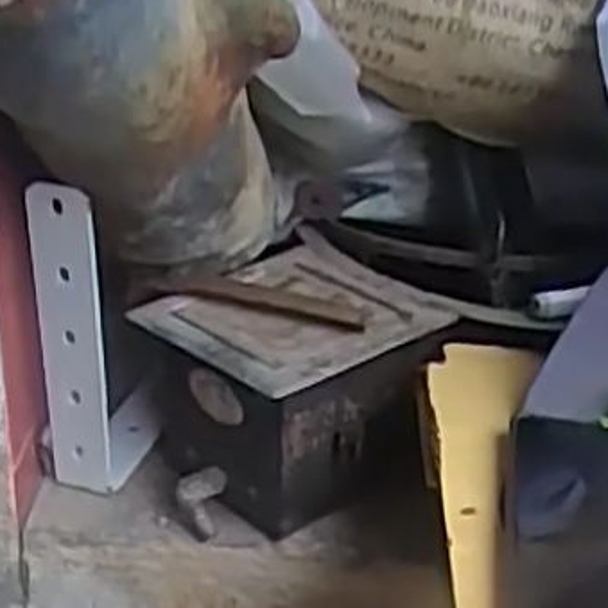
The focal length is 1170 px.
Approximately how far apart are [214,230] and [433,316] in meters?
0.14

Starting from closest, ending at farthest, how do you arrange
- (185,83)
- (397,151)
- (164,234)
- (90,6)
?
(90,6) → (185,83) → (164,234) → (397,151)

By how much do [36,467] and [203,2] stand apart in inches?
12.09

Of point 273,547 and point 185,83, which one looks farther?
point 273,547

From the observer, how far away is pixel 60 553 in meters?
0.66

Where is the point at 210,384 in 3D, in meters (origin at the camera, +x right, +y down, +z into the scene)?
(-0.053, 0.046, 0.662)

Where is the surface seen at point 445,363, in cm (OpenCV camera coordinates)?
(8.0, 3.5, 67.7)

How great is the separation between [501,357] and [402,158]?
16.3 centimetres

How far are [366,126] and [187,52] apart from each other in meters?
0.21

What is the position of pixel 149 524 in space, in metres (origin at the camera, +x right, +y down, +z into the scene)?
(-0.091, 0.130, 0.677)

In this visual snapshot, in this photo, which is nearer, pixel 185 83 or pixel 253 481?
pixel 185 83

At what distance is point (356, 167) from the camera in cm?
77.4

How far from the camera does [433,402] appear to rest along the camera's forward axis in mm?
619

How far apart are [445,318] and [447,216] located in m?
0.16

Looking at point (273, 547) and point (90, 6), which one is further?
point (273, 547)

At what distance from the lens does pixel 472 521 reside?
54.7 cm

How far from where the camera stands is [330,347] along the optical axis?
25.42 inches

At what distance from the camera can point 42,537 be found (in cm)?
65.9

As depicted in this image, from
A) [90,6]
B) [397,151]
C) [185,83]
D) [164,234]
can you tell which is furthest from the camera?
[397,151]

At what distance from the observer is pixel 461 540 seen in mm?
533

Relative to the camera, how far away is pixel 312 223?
2.595ft

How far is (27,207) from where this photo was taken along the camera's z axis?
0.61m

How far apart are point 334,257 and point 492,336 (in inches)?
4.63
